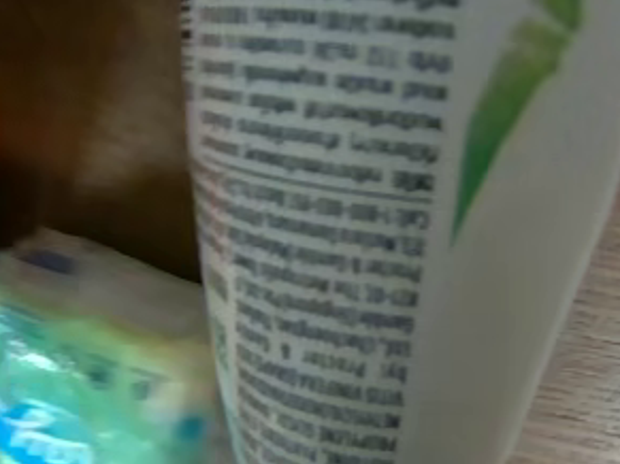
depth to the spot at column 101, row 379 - 0.122m.
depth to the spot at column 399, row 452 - 0.063m.
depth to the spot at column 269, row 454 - 0.067m.
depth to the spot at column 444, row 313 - 0.061m.
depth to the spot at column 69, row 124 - 0.140m.
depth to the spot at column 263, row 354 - 0.065m.
